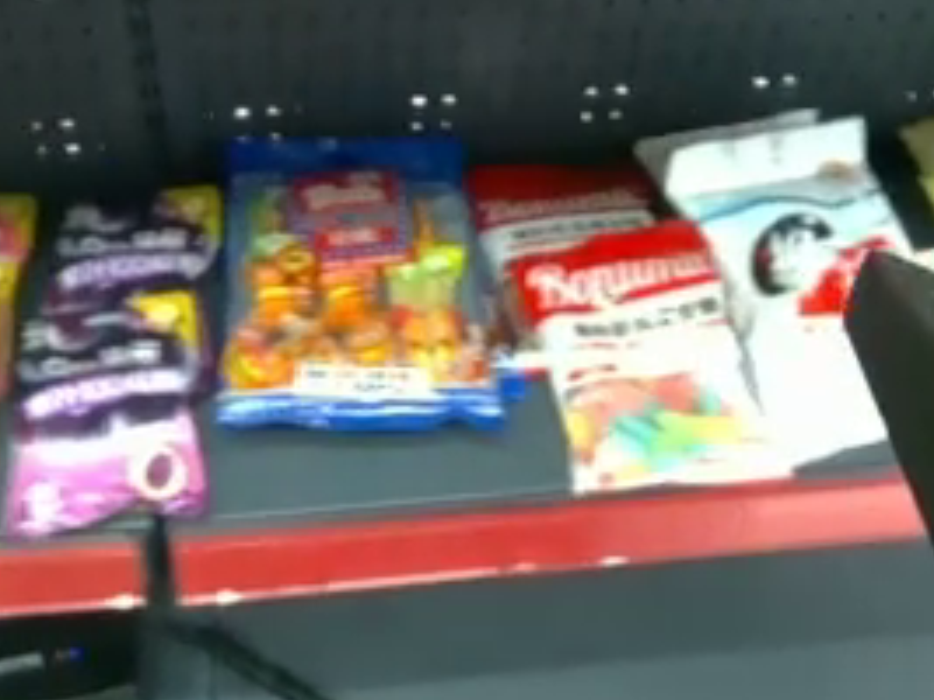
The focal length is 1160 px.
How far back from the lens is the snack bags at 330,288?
68.9 cm
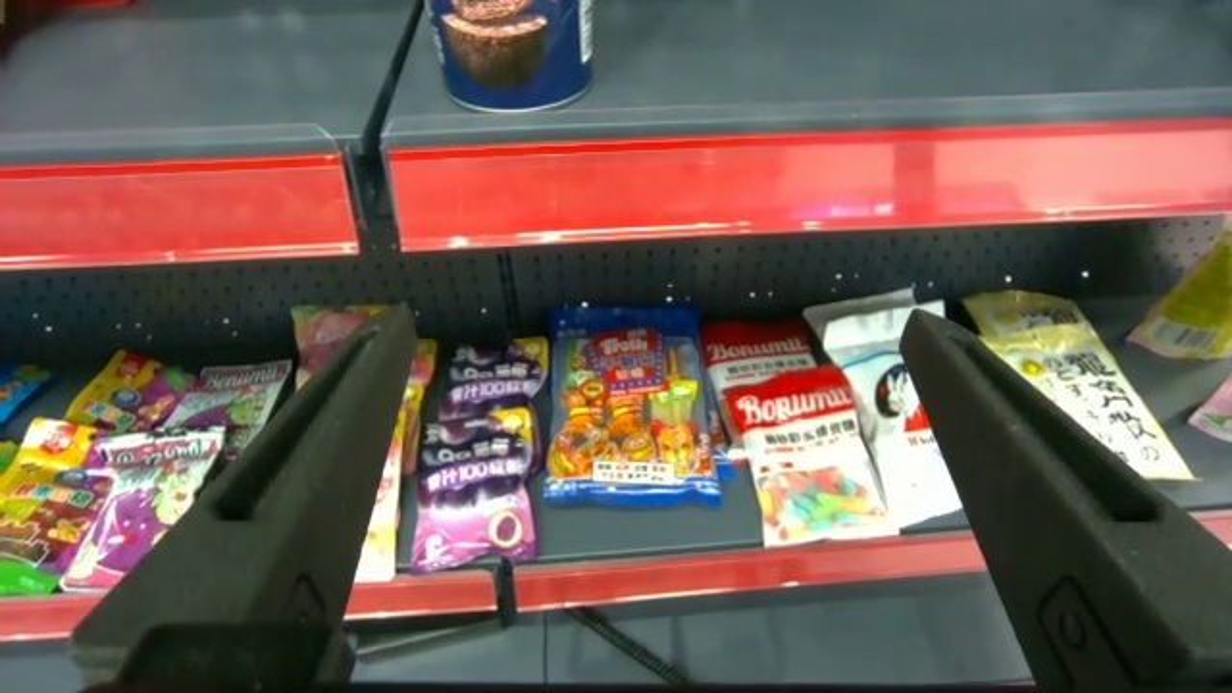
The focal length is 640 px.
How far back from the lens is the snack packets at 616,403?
62.0 cm
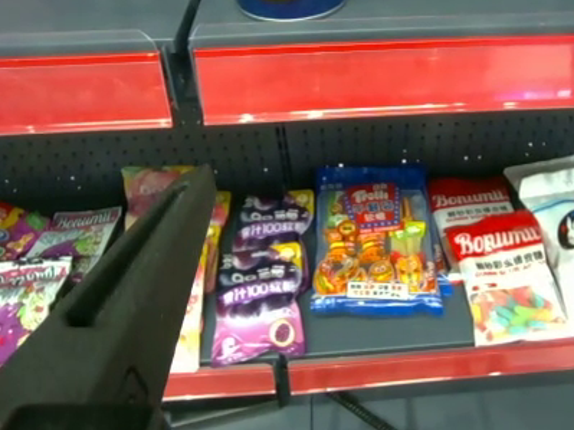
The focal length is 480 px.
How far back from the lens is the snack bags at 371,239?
62.0 cm
